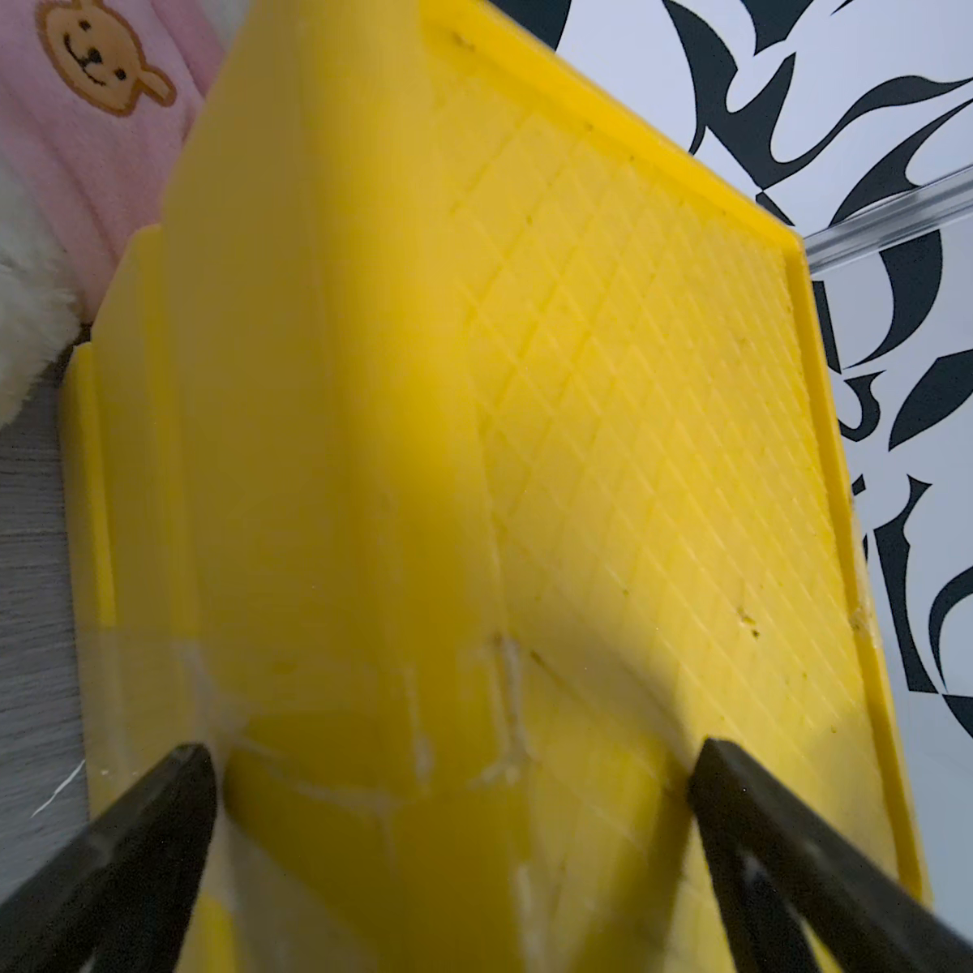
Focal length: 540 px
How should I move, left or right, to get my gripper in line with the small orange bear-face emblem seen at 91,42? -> Going by the photo, left.
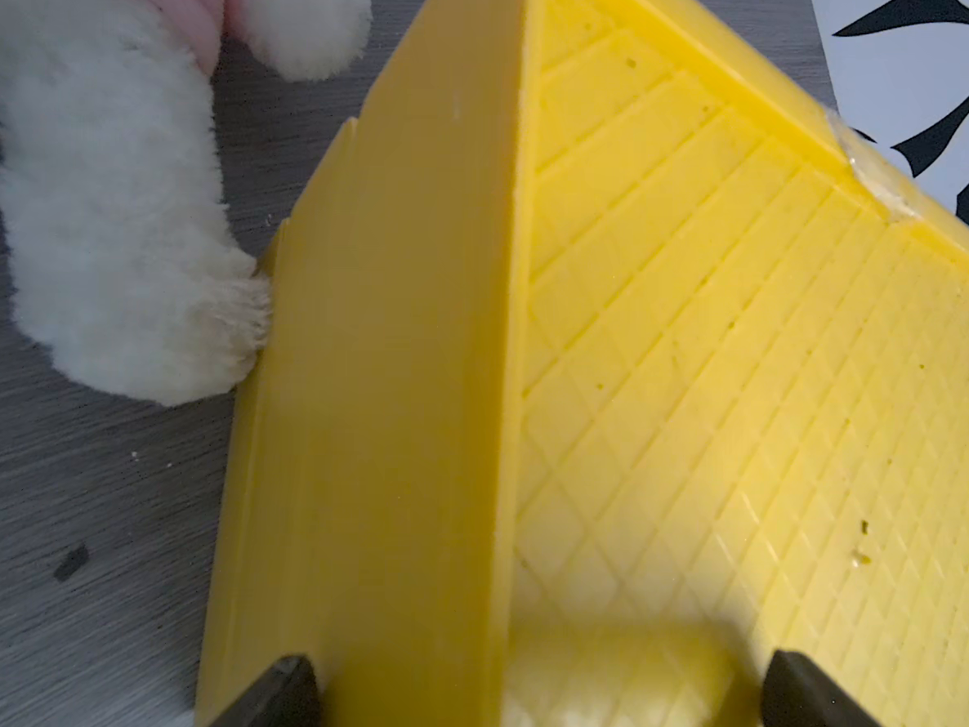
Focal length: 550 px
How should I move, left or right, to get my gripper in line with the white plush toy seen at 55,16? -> Going by the photo, left.
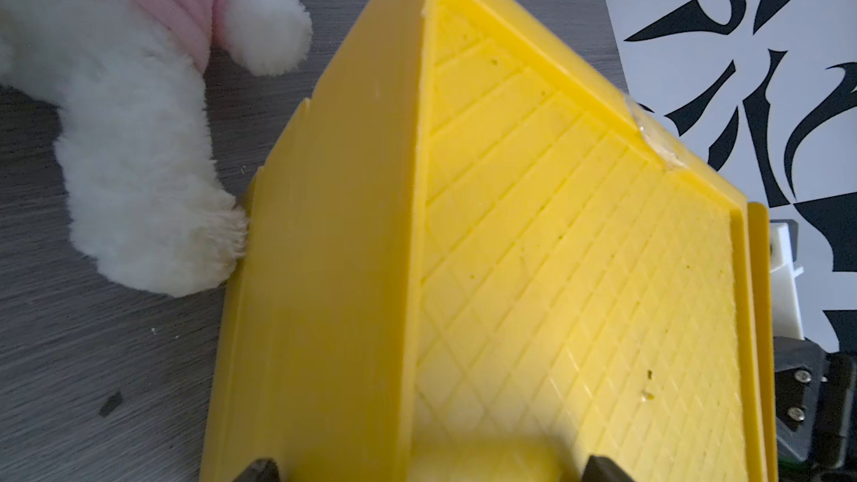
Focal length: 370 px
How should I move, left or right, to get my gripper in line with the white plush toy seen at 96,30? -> Going by the photo, left.
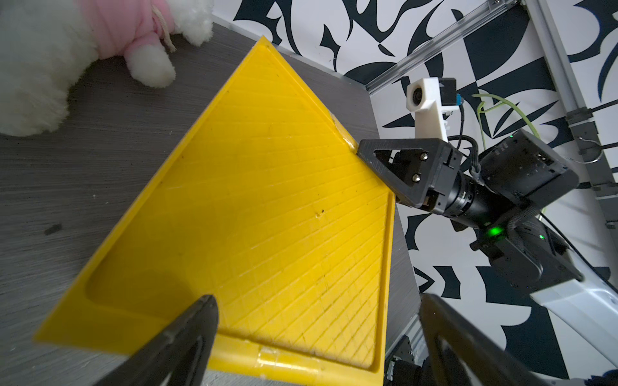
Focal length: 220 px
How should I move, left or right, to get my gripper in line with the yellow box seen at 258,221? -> Going by the photo, left.
